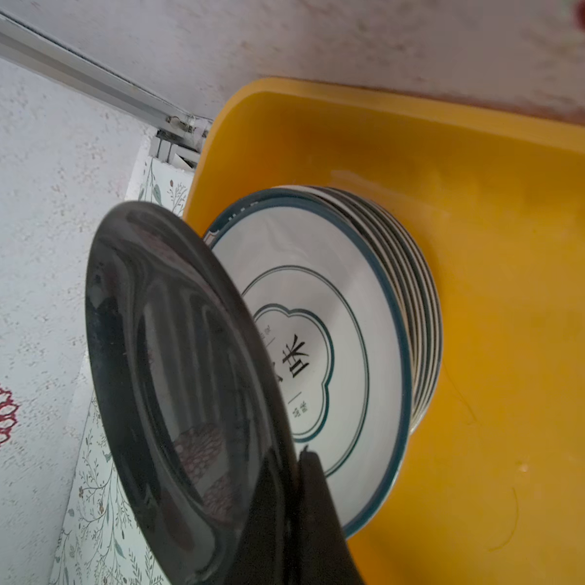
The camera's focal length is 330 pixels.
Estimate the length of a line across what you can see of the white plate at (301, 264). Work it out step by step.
Physical span ≈ 15.3 cm
Edges: (269, 190), (393, 482)
Span in pixels = √((393 − 269)² + (482 − 190)²) = 317 px
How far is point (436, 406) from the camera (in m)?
0.19
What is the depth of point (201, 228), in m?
0.25
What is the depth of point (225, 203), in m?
0.25
